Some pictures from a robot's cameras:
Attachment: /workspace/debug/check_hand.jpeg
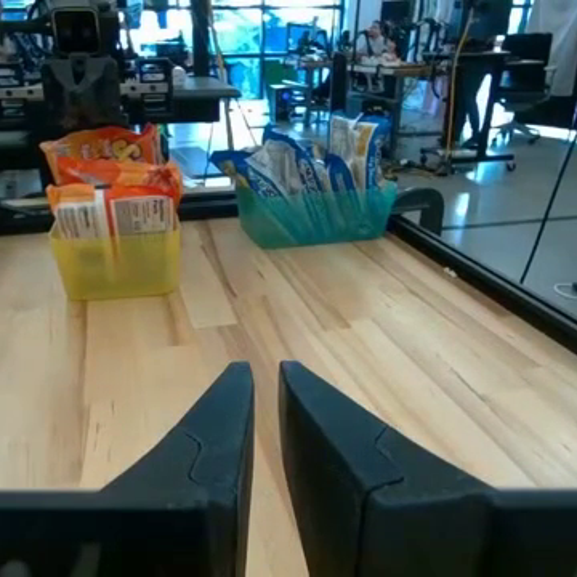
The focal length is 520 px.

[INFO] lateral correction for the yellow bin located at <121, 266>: 10.7 cm to the left.
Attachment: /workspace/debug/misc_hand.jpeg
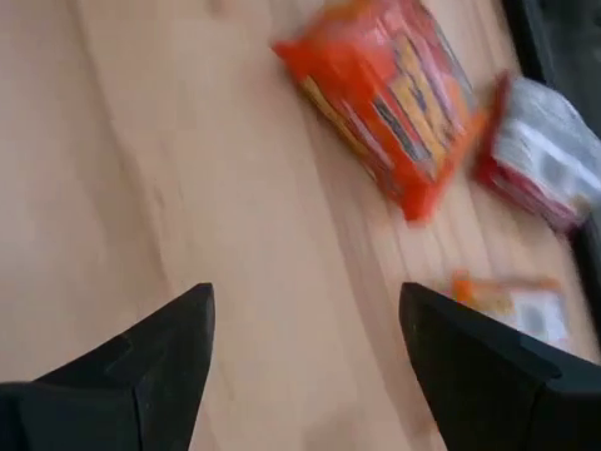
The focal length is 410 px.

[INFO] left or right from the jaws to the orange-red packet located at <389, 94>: Right.
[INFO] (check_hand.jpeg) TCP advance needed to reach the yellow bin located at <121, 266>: 37.8 cm.
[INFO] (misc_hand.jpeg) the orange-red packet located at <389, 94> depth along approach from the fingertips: 15.1 cm.
